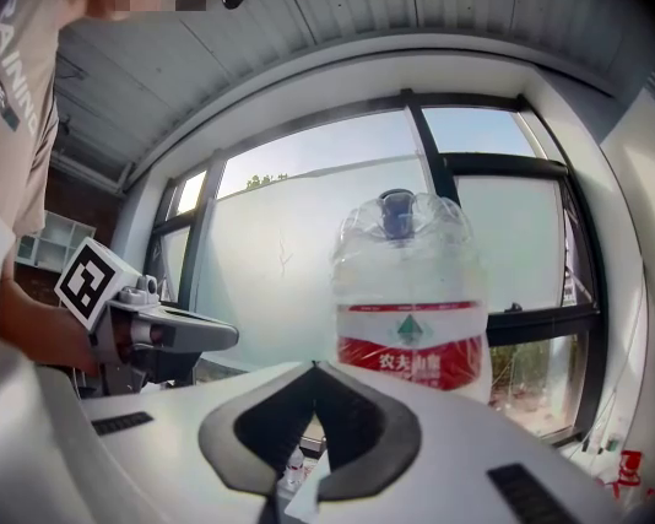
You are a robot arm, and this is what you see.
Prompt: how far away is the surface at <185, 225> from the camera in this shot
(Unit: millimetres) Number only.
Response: 1442

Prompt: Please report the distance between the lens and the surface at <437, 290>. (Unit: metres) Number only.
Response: 0.185

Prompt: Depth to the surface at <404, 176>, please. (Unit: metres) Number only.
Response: 0.936

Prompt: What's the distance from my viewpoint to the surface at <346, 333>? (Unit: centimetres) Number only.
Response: 23.1

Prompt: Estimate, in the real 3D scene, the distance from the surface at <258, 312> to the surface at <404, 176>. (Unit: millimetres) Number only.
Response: 1134

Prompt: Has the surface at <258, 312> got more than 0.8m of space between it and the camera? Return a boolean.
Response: true

